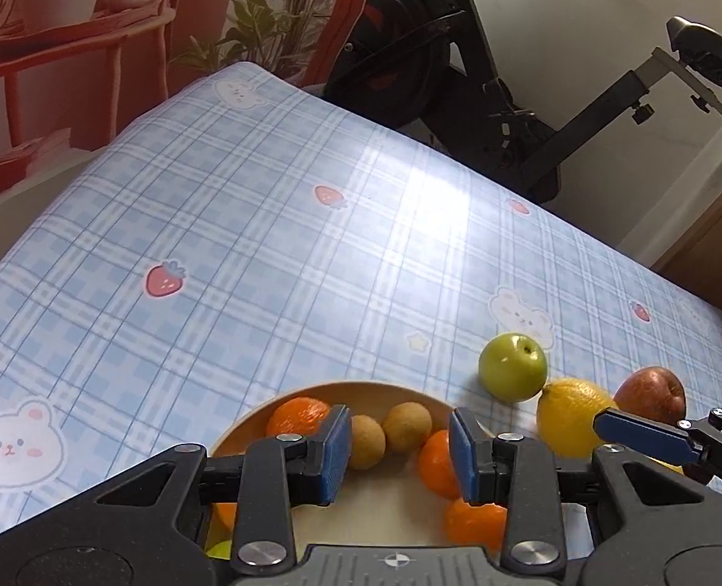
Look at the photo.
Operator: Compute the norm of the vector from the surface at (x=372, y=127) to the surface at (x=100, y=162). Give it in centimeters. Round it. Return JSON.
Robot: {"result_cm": 29}
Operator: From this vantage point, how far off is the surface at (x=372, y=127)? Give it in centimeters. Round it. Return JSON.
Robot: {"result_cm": 49}
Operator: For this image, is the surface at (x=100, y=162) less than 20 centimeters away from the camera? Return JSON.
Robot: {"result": false}
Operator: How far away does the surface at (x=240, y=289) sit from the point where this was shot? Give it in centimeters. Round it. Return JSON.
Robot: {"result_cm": 29}
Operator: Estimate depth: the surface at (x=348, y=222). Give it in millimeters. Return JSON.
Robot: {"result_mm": 364}
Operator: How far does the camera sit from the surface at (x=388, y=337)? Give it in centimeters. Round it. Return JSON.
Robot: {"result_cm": 31}
